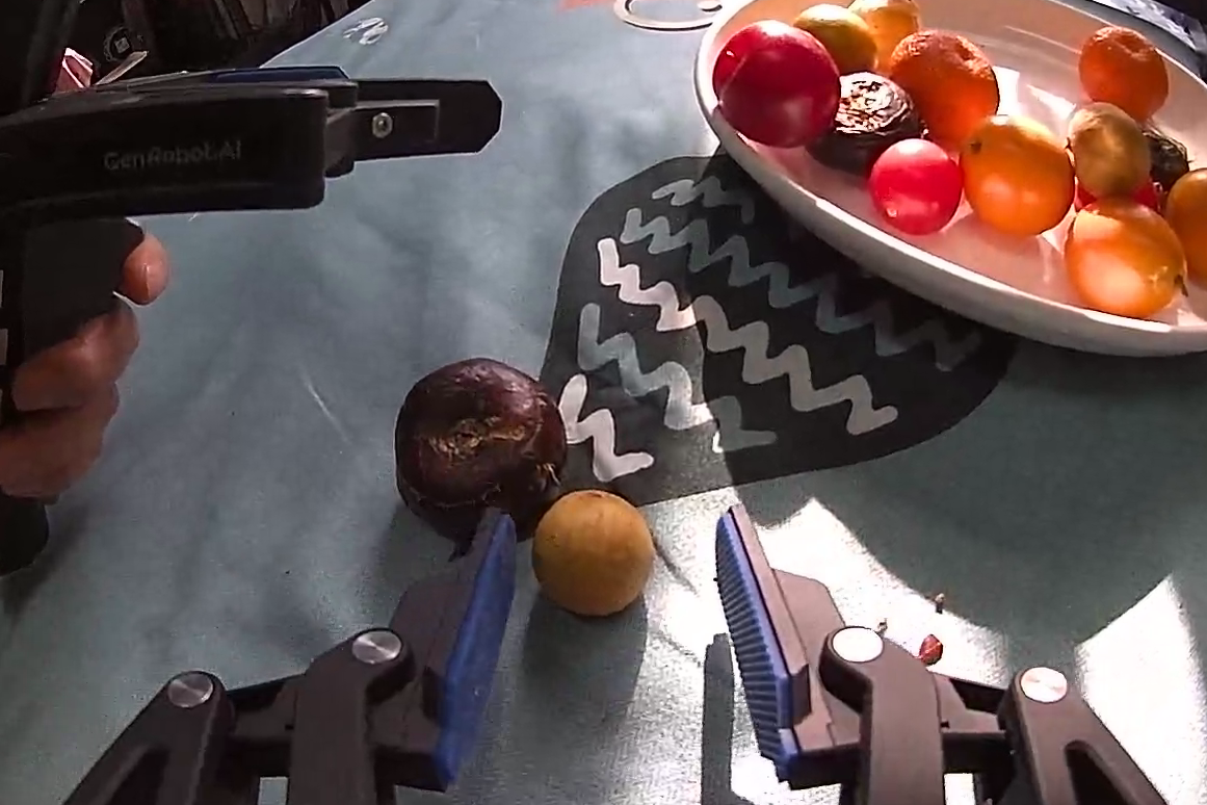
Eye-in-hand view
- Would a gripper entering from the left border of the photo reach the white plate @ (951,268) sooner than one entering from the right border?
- no
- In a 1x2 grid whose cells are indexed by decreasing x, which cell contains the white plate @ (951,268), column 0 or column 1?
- column 0
